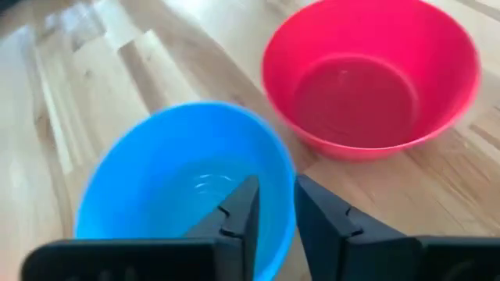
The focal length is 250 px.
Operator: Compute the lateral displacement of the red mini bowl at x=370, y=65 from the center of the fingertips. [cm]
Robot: Right by 7.9 cm
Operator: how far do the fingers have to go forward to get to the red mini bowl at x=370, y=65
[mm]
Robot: About 108 mm
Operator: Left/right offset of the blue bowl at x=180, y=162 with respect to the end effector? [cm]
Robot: Left by 6.4 cm
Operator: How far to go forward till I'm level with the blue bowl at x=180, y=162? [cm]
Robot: About 6.9 cm
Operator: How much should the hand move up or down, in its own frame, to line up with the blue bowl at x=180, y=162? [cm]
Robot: Down by 2.3 cm
